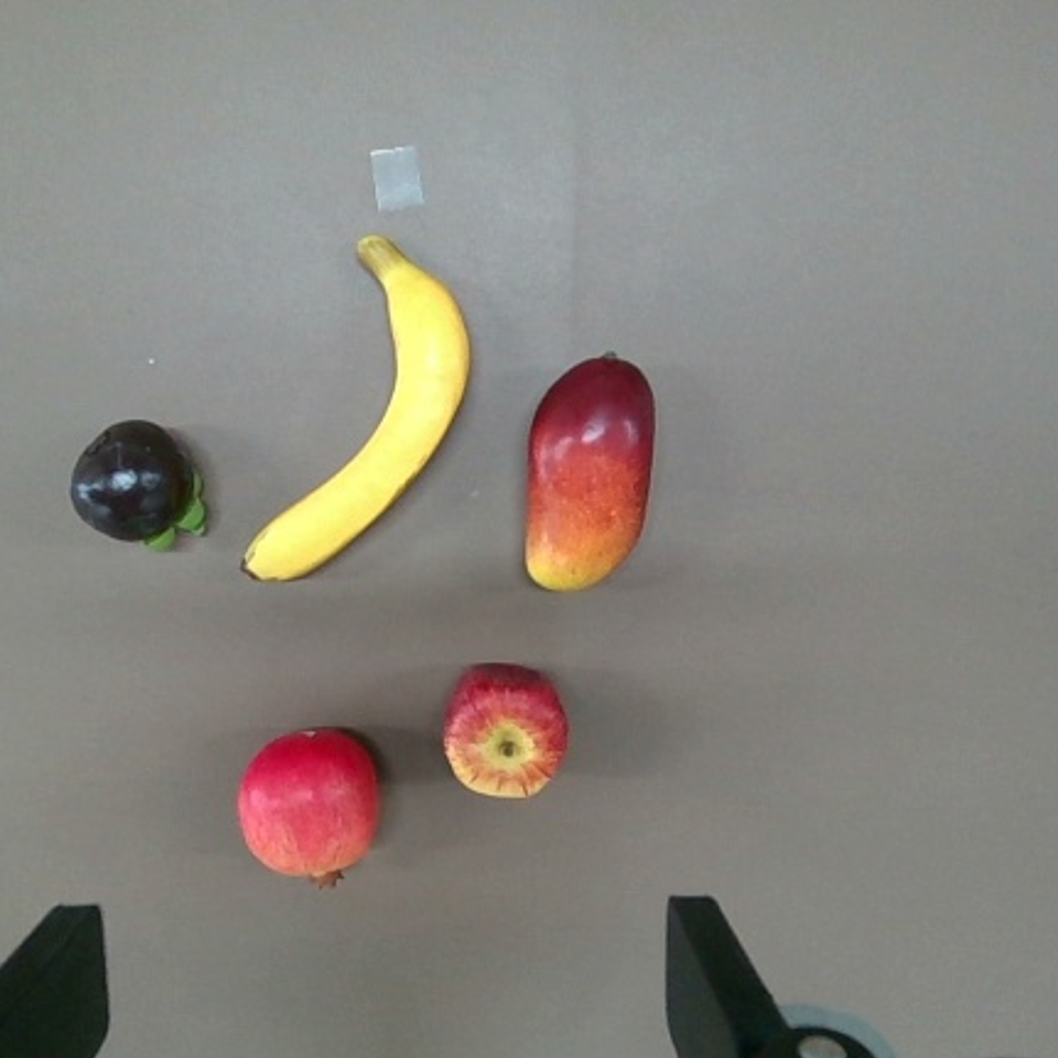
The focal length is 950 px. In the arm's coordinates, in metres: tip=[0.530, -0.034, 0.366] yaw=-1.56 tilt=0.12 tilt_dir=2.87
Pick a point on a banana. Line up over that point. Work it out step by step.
Banana: pixel (359, 492)
Where the gripper would land: (455, 537)
Error right in the picture ~ -0.049 m
Error up in the picture ~ 0.031 m
Picture right, in the arm's axes = (cos(yaw), sin(yaw)) = (cos(-1.56), sin(-1.56)) = (0.011, -1.000)
Picture up, in the arm's axes = (-sin(yaw), cos(yaw)) = (1.000, 0.011)
Move = error right * picture right + error up * picture up = -0.049 * (0.011, -1.000) + 0.031 * (1.000, 0.011) = (0.030, 0.049) m
New position = tip + move = (0.530, -0.034) + (0.030, 0.049) = (0.560, 0.015) m
Distance to move = sqrt(0.030**2 + 0.049**2) = 0.057 m
Already lined up (within 0.02 m)? 0.057 >= 0.02, so no
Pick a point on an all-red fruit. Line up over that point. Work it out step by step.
All-red fruit: pixel (310, 786)
Where the gripper would land: (455, 537)
Error right in the picture ~ -0.076 m
Error up in the picture ~ -0.118 m
Picture right, in the arm's axes = (cos(yaw), sin(yaw)) = (cos(-1.56), sin(-1.56)) = (0.011, -1.000)
Picture up, in the arm's axes = (-sin(yaw), cos(yaw)) = (1.000, 0.011)
Move = error right * picture right + error up * picture up = -0.076 * (0.011, -1.000) + (-0.118) * (1.000, 0.011) = (-0.119, 0.075) m
New position = tip + move = (0.530, -0.034) + (-0.119, 0.075) = (0.411, 0.041) m
Distance to move = sqrt((-0.119)**2 + 0.075**2) = 0.141 m
Already lined up (within 0.02 m)? 0.141 >= 0.02, so no
